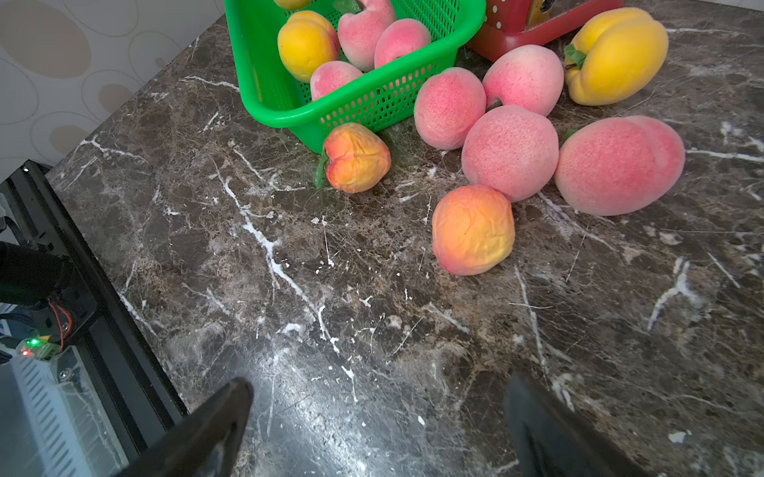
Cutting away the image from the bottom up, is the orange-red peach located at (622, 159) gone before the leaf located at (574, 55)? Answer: yes
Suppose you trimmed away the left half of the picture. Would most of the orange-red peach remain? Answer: yes
